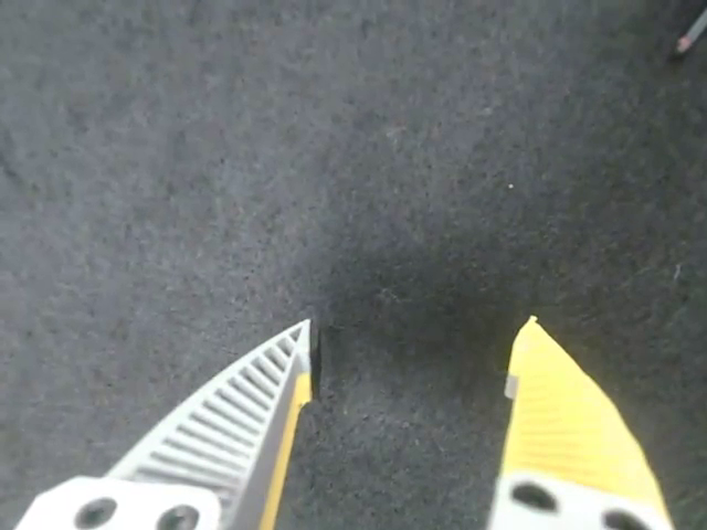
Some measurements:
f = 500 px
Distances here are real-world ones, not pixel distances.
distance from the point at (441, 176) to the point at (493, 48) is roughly 2.9 cm
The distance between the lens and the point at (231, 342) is 13.0 cm.
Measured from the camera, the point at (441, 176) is 11.7 cm away.
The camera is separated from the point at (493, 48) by 10.9 cm.
